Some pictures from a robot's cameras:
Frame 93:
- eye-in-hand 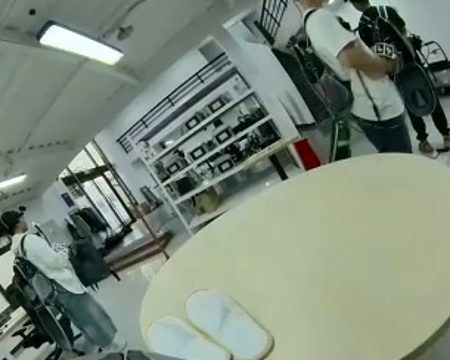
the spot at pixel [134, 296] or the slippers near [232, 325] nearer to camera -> The slippers near [232, 325]
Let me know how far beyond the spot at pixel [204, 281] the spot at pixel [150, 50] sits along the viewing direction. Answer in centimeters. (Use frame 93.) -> 297 cm
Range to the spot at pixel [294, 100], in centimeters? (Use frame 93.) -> 578 cm
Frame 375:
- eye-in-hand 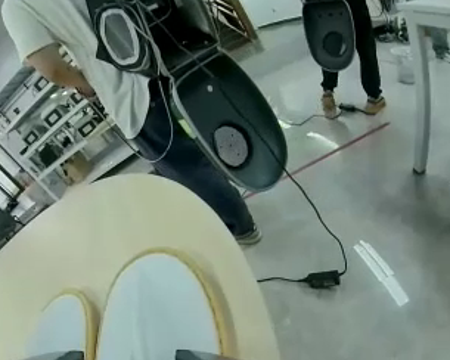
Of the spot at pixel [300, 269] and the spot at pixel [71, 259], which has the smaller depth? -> The spot at pixel [71, 259]
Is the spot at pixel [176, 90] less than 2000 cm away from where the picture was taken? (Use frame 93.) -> Yes
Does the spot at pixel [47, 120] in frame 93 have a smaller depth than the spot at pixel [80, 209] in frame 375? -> No
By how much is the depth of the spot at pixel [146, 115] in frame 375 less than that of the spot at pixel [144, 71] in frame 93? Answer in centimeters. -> 315 cm
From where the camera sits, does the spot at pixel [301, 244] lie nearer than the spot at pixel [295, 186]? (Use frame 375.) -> Yes
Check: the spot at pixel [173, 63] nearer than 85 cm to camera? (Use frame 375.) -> Yes
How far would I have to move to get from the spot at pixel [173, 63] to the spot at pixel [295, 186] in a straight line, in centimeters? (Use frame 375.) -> 105 cm
